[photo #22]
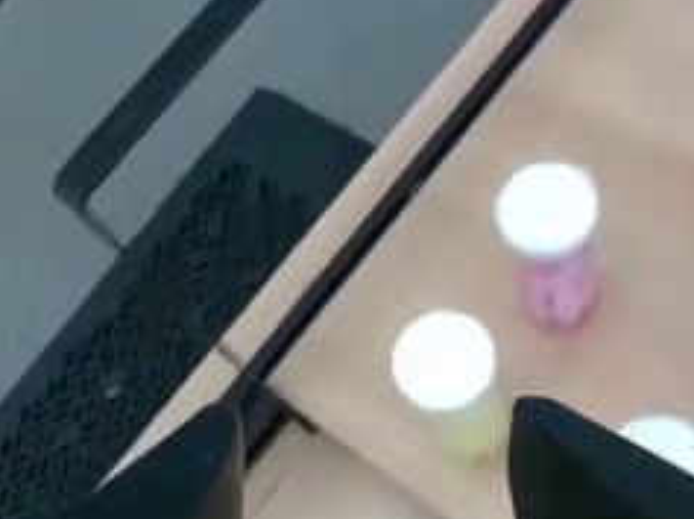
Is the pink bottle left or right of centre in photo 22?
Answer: right
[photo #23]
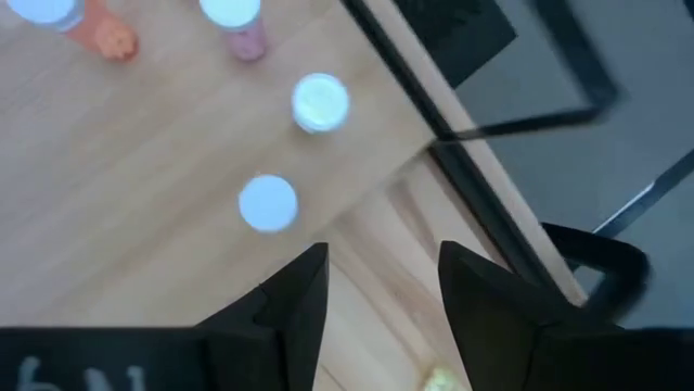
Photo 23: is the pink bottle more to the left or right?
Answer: left
